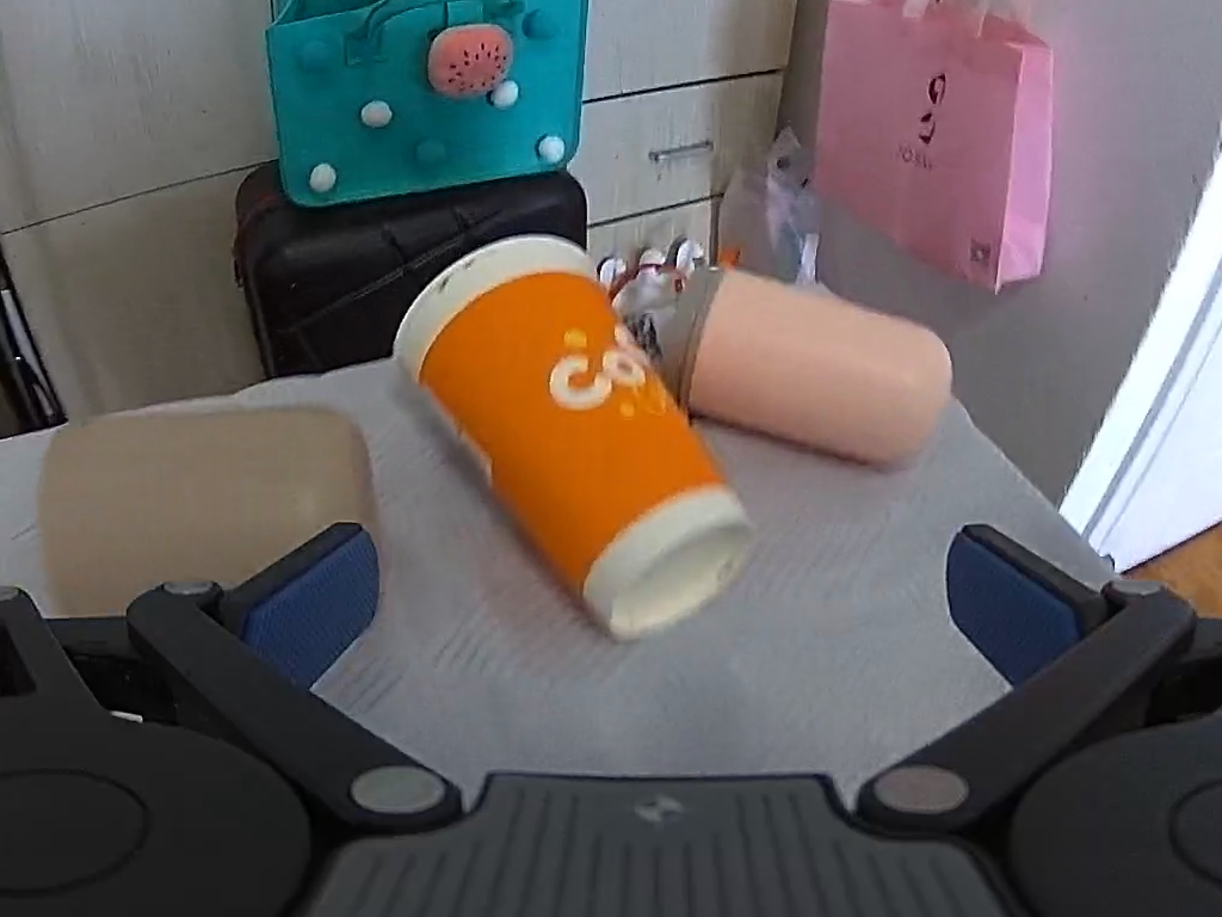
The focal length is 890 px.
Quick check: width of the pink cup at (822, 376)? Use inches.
About 2.4 in.

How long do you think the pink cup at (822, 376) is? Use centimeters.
About 11.8 cm, I think.

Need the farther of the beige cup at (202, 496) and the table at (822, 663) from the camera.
The table is the farther one.

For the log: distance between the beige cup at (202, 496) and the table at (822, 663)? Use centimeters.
20.6 cm

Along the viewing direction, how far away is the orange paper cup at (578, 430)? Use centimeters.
Somewhere near 27.9 cm.

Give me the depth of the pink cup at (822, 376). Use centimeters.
The depth is 34.4 cm.

